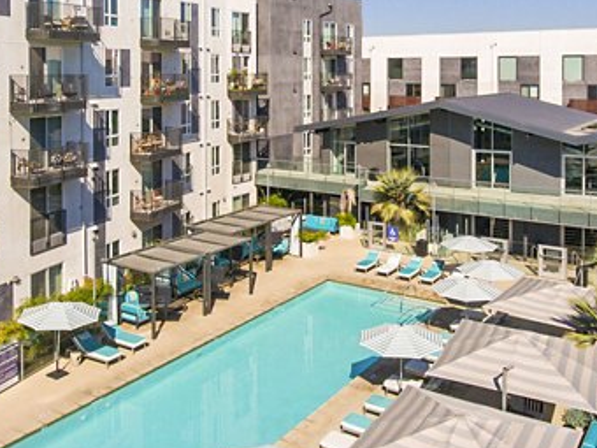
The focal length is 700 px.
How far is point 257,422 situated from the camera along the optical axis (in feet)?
62.6

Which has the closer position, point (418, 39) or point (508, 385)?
point (508, 385)

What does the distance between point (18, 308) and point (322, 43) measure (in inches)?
1019

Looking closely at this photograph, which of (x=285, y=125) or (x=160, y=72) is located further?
(x=285, y=125)

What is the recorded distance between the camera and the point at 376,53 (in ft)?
172

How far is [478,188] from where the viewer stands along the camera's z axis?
33032 mm

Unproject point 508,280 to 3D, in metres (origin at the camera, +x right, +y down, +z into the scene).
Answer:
(7.70, 2.03, 26.02)

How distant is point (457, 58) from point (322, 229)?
65.2 feet

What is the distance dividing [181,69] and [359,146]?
10171 millimetres

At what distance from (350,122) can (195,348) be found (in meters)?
16.8

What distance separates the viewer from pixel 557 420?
18260mm

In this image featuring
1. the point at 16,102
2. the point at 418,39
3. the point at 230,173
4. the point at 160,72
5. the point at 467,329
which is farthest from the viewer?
the point at 418,39

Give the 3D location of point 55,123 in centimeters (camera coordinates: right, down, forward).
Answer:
(-862, -356, 2486)

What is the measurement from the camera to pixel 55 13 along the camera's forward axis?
78.3 ft

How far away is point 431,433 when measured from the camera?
13408mm

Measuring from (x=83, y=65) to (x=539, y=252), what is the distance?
789 inches

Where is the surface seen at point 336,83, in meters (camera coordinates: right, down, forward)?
(2.42, -9.02, 44.55)

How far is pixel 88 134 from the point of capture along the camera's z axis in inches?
1041

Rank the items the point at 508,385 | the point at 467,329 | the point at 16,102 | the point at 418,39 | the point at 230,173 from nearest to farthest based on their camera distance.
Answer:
1. the point at 508,385
2. the point at 467,329
3. the point at 16,102
4. the point at 230,173
5. the point at 418,39

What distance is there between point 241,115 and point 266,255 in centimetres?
905

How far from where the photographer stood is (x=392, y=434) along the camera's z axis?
13597 mm

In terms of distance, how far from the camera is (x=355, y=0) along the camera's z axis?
46268 millimetres
